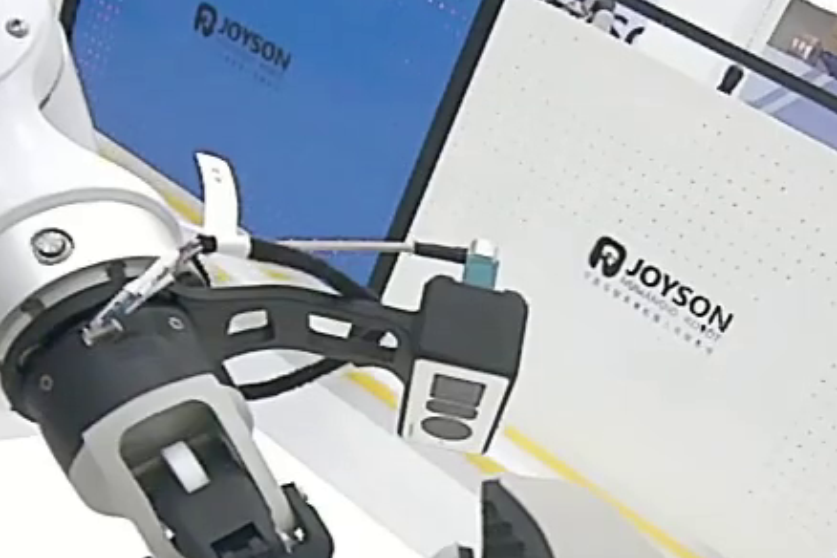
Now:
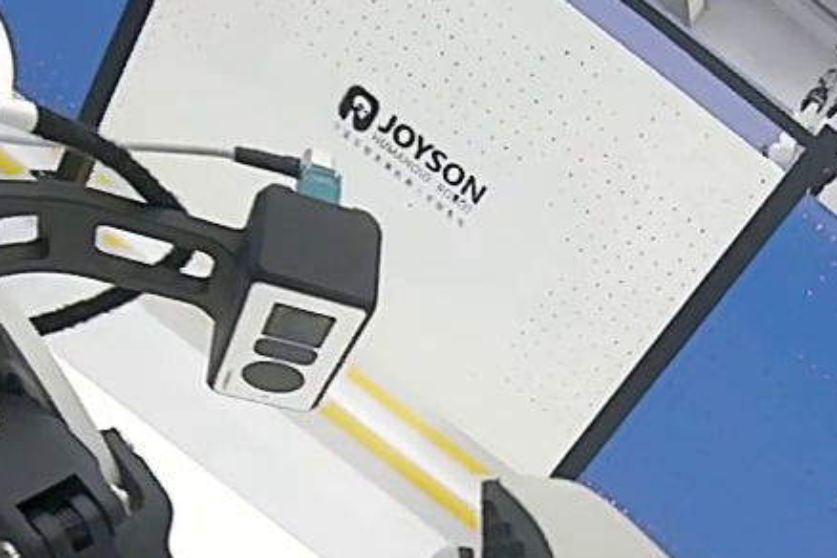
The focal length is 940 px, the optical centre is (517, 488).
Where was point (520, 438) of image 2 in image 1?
[783, 557]
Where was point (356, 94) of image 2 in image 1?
[604, 244]
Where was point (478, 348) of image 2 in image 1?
[734, 471]
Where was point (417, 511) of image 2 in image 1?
out of view
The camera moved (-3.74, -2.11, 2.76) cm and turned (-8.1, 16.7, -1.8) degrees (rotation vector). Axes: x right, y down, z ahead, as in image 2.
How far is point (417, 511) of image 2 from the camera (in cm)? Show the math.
In image 1: out of view, so can't triangulate
Estimated depth ≈ 195.6 cm
